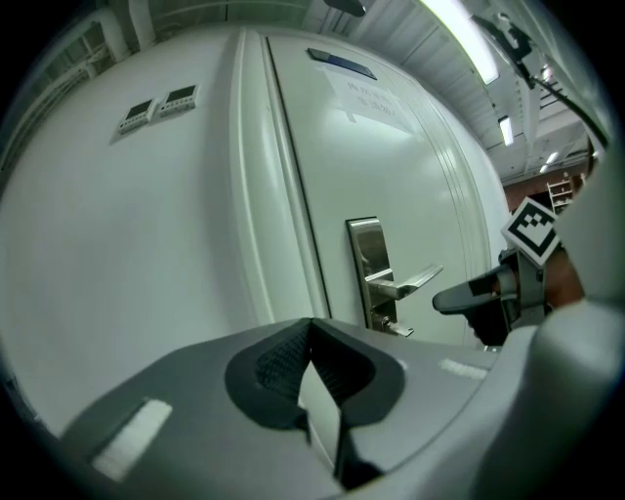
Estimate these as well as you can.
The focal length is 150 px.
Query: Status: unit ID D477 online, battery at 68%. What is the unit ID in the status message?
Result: D477
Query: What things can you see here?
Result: I can see a closed door with a metal handle, two small wall panels, ceiling lights, a black-and-white square marker and gripper jaws.
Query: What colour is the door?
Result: White, slightly greenish
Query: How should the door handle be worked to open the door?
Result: Grip the lever gently, try turning it downward, and don't force it if it resists, as it may be locked.
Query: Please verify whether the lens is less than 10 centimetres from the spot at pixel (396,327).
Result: nope
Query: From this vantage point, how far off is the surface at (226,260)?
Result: roughly 18.4 centimetres
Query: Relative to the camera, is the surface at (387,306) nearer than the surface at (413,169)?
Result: yep
